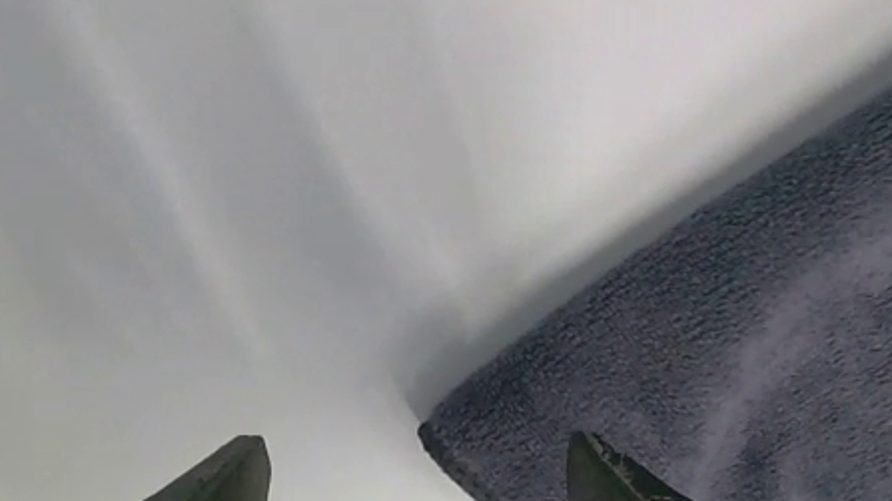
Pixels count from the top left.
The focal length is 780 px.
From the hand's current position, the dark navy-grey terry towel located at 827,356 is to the right.
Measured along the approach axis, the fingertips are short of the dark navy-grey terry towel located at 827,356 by 3 centimeters.
